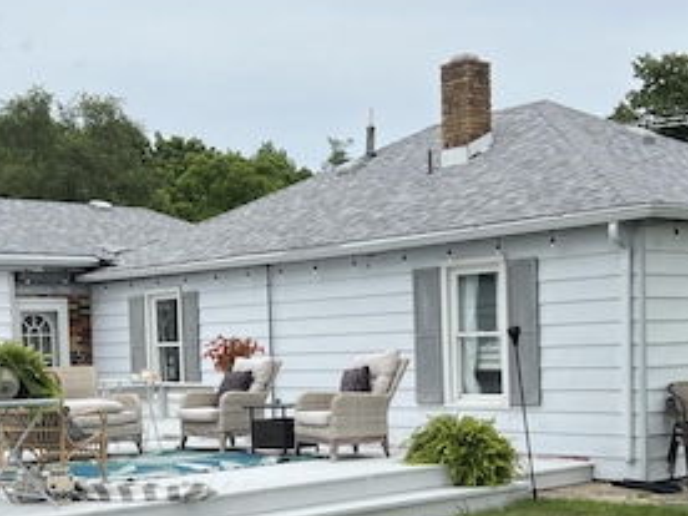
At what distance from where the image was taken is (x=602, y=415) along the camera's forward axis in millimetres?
9763

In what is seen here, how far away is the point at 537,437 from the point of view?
10283 millimetres

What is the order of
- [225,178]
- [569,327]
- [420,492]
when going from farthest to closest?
[225,178]
[569,327]
[420,492]

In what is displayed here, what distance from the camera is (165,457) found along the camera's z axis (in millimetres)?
10237

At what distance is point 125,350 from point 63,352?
3.11 feet

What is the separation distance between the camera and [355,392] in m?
9.73

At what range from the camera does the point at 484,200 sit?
11.1m

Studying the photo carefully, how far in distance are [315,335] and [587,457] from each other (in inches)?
143

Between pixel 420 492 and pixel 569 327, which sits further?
pixel 569 327

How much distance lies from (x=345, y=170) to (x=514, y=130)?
2.79 m

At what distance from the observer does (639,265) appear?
957 centimetres

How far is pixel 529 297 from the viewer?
1034 cm

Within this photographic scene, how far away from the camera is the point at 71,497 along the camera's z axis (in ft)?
23.1

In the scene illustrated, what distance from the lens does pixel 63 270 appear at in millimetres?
15043

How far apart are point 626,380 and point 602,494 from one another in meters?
1.02

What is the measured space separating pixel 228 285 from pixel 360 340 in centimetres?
224

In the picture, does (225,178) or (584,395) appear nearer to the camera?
(584,395)

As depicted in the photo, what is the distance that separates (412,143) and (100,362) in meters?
5.12

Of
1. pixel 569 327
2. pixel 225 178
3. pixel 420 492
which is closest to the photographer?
pixel 420 492

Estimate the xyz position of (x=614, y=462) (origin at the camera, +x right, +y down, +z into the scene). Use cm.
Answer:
(230, 175, 966)

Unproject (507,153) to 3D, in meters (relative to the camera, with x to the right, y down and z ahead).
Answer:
(1.77, -1.12, 12.73)

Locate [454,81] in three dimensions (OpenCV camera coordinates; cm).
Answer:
(127, -202, 1349)

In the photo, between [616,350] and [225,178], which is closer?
[616,350]
